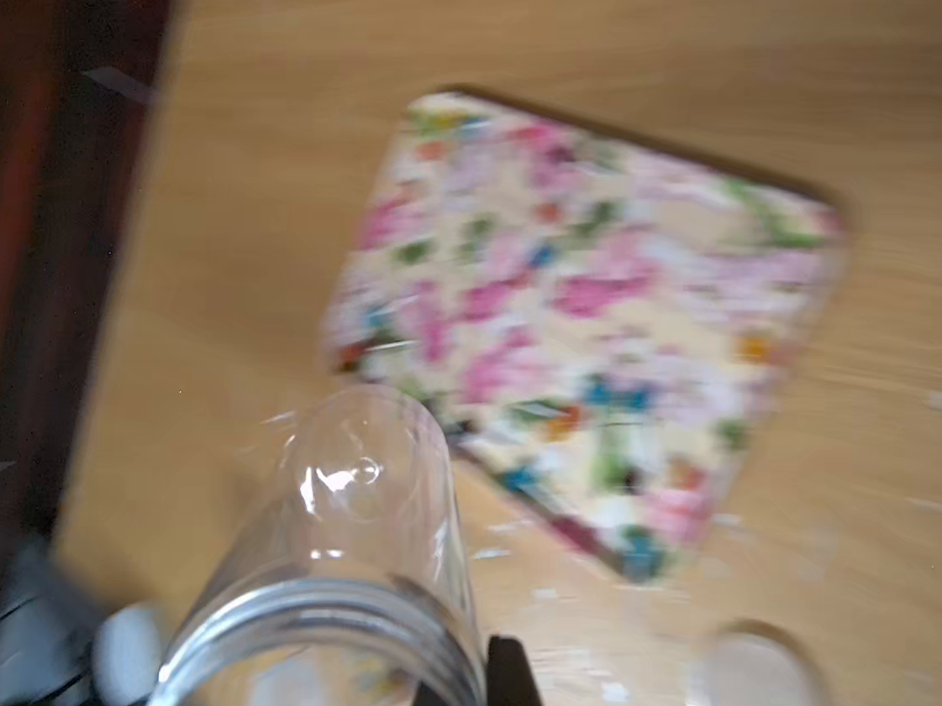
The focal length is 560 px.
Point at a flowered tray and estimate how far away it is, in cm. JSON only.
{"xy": [585, 286], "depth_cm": 35.1}
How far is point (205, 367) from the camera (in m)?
0.551
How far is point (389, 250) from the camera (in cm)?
43.6
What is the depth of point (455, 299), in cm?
40.0
